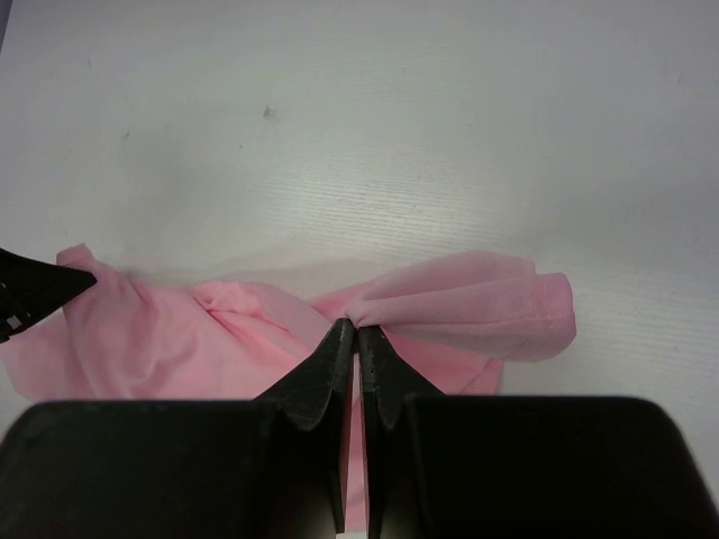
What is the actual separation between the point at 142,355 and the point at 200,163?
0.669 ft

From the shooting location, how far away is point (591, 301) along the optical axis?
0.316 metres

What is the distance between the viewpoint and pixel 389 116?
396mm

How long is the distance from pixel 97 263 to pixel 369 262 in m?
0.278

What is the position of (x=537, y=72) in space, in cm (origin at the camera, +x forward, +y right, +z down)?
(35.4, 14.7, -15.8)

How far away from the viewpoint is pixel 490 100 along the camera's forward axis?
0.364 metres

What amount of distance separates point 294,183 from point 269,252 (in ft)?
0.228

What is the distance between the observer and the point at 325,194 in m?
0.408

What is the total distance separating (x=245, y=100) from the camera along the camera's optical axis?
458 millimetres

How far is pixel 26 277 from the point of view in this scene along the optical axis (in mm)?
374

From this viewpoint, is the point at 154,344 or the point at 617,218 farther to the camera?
the point at 154,344

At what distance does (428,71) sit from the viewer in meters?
0.388

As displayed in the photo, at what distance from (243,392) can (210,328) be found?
0.065 meters

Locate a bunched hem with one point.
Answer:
(483, 305)

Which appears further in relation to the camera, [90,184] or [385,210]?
[90,184]

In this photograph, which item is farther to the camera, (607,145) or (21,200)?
(21,200)

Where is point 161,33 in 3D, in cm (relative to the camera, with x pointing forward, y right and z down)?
(51.7, -23.0, -27.7)

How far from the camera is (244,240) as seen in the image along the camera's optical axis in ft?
1.420
